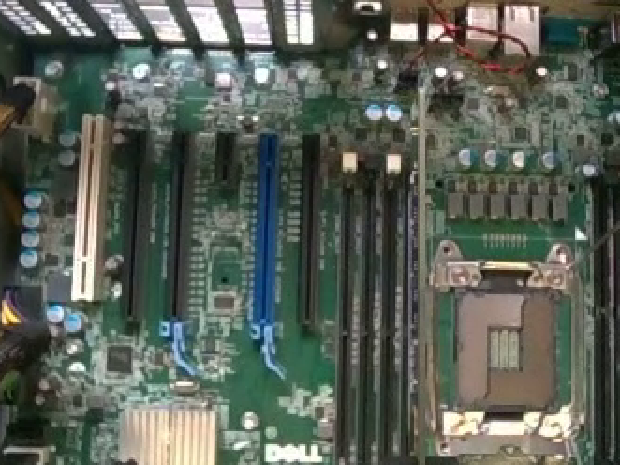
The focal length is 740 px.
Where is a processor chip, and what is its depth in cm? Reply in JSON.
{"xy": [504, 327], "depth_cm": 35.9}
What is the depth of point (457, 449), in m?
0.344
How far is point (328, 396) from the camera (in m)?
0.352
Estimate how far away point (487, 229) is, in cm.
36.5
